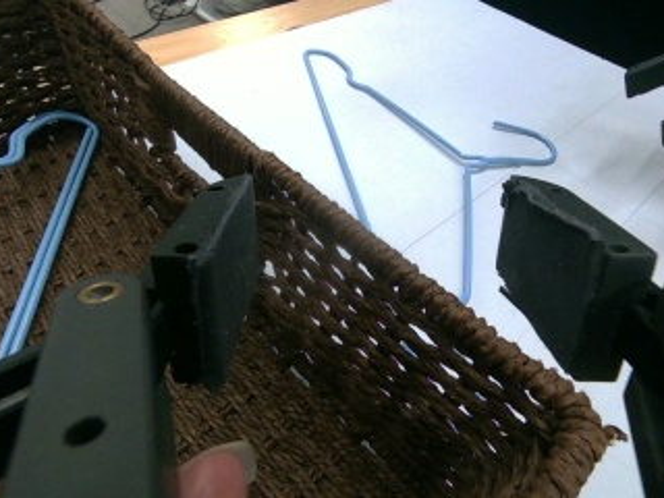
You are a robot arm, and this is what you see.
Input: Camera-to-pixel (227, 420) range?
A. 44 cm
B. 88 cm
C. 22 cm
Output: C
Input: With pixel (445, 422) as zero, what's the depth of pixel (339, 349)?
A. 2 cm
B. 3 cm
Output: B
Input: Pixel (577, 316) — depth?
A. 8 cm
B. 13 cm
Output: A
Input: For this image, determine the depth of pixel (368, 88).
A. 21 cm
B. 43 cm
C. 91 cm
Output: B
Input: Looking at this photo, would you say pixel (513, 461) is nearer to the camera than pixel (303, 411)?
A. No
B. Yes
Output: B
Input: Could you tell me how far apart pixel (339, 349) and pixel (513, 461) really are?
A. 16 cm
B. 4 cm
C. 8 cm
D. 31 cm
Output: C
